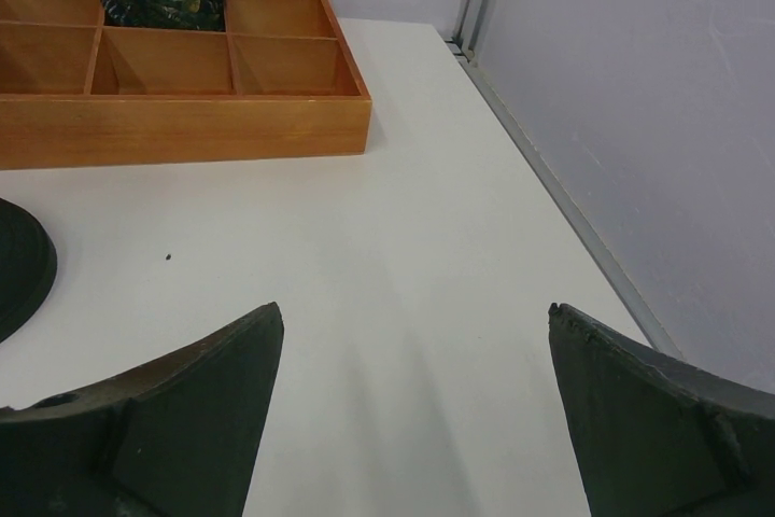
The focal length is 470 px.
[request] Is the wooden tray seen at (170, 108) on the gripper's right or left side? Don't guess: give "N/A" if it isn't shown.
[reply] left
